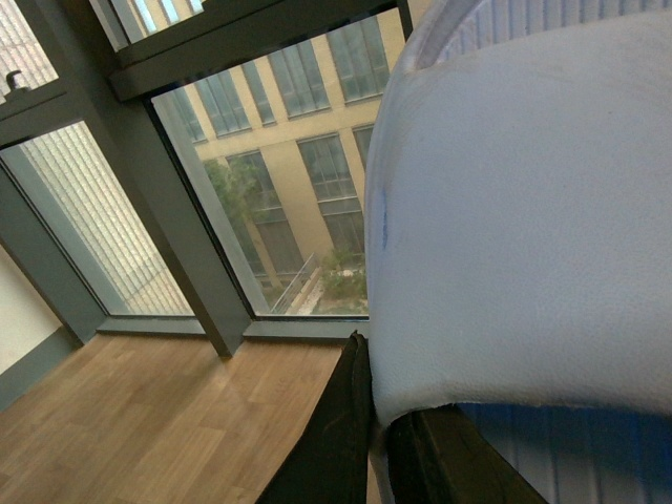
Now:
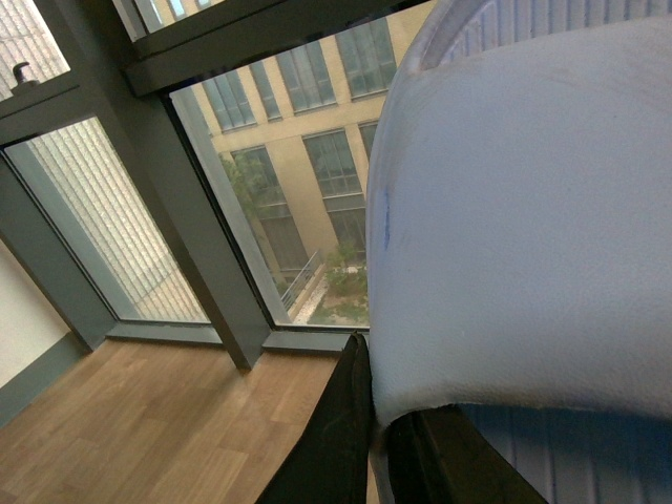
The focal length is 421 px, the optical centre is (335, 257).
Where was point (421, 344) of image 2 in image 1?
moved
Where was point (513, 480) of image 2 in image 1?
on the gripper
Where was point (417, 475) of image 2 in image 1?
on the gripper
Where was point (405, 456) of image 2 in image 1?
on the gripper
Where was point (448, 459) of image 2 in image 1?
on the gripper
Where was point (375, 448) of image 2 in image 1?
on the gripper
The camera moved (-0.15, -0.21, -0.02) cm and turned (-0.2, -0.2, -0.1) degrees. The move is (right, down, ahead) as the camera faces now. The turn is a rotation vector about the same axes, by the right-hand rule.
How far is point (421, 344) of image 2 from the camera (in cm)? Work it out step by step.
In image 1: it moved, so can't triangulate
Depth by eye ≈ 7.4 cm
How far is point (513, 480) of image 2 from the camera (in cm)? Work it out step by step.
In image 1: it moves with the camera, so can't triangulate
Depth by eye ≈ 5.9 cm
